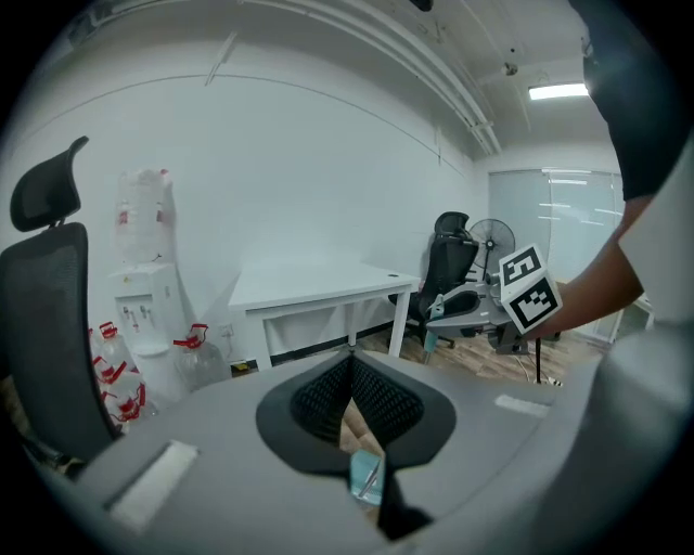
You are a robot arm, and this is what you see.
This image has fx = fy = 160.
(1) I want to know how far the surface at column 309, row 331 is from the surface at column 472, row 353.
A) 153.5cm B) 303.9cm C) 77.5cm
Solution: A) 153.5cm
(2) Please determine how far apart the surface at column 393, row 149 and the surface at column 284, row 334 are.
A) 183.2cm B) 96.1cm C) 50.4cm D) 349.3cm
Solution: A) 183.2cm
(3) Next, the distance between the surface at column 447, row 326 and the surface at column 225, row 267.
A) 66.5cm B) 109.1cm
Solution: B) 109.1cm
(4) the depth at the surface at column 309, row 331?
A) 243.0cm B) 61.4cm C) 122.2cm
Solution: C) 122.2cm
(5) What's the depth to the surface at column 225, row 267?
A) 84.6cm B) 41.8cm
Solution: A) 84.6cm
(6) What's the depth of the surface at column 447, row 326 in this frame?
A) 32.1cm B) 20.7cm
Solution: B) 20.7cm
